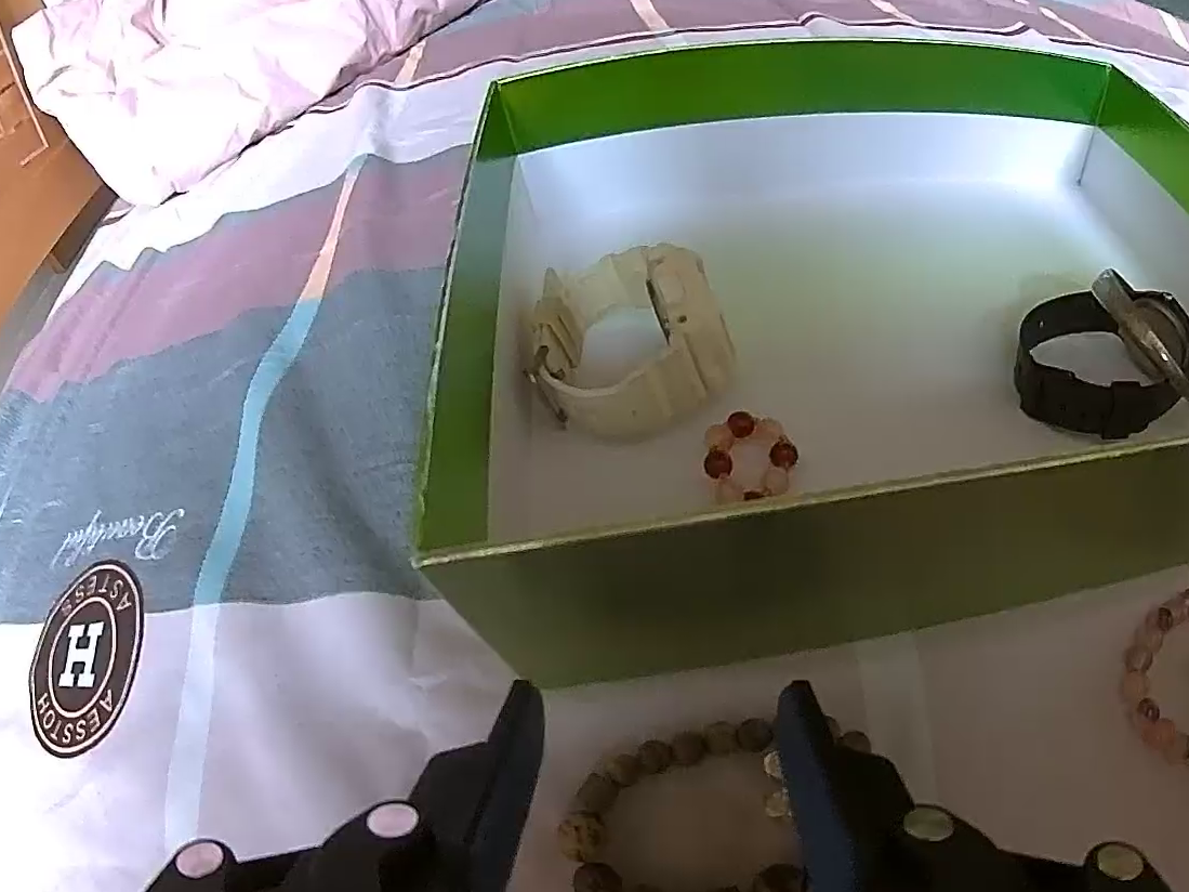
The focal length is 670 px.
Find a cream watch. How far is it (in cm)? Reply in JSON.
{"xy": [659, 404], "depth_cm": 18.4}
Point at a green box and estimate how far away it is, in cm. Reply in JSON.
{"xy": [894, 555], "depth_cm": 11.9}
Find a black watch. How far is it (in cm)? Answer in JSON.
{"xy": [1152, 326], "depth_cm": 17.1}
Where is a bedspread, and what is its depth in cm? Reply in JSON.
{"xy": [209, 418], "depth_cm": 23.6}
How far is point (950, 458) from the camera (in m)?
0.184
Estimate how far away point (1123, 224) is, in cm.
23.1
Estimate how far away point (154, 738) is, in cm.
16.6
